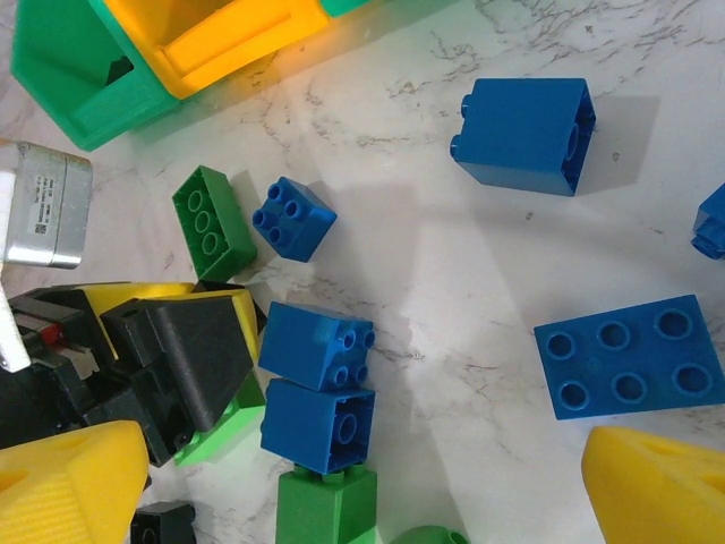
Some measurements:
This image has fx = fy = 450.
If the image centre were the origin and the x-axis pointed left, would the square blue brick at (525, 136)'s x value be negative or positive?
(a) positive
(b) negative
b
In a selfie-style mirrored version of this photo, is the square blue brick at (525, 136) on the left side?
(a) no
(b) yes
b
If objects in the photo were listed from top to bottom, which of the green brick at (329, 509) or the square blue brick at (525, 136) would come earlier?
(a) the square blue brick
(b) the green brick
a
